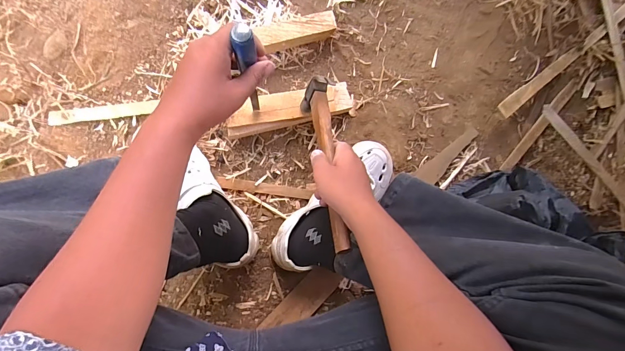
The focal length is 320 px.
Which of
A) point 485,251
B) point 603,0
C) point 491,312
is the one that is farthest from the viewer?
point 603,0

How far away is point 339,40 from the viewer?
0.649m

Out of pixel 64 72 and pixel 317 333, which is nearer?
pixel 317 333

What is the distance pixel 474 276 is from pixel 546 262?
0.215 feet

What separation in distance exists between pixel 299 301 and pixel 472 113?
0.522 m

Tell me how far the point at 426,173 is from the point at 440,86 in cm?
18.2

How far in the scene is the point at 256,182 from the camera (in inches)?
23.92

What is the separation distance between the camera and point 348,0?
2.098 ft

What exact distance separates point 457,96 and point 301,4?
0.369 meters

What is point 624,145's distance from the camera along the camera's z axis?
2.325 ft

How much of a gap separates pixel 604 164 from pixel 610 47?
0.247m

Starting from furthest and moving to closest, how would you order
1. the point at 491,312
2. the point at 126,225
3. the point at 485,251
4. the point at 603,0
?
the point at 603,0 > the point at 485,251 > the point at 491,312 > the point at 126,225

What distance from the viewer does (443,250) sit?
378 mm

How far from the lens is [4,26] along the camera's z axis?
1.647 feet

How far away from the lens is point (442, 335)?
0.265 m

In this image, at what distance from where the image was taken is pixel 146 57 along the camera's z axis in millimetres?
570

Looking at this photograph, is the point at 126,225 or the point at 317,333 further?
the point at 317,333

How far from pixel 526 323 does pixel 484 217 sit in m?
0.137

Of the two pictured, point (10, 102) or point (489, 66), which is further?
point (489, 66)

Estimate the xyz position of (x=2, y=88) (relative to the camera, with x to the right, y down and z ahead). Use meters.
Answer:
(-0.482, -0.136, 0.505)

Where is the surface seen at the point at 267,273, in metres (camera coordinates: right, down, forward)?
(-0.085, 0.186, 0.616)

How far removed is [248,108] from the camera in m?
0.556

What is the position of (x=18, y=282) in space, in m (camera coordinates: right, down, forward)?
(-0.240, 0.088, 0.265)
